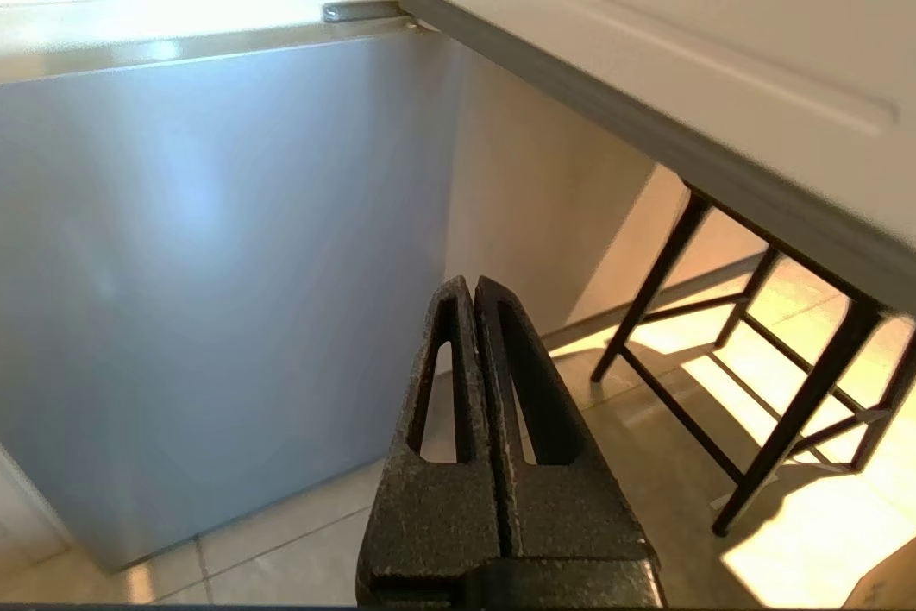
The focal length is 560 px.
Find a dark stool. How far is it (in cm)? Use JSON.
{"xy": [786, 432], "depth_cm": 87.9}
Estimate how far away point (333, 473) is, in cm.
105.7
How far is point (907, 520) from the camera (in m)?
1.105
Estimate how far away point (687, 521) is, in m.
1.064
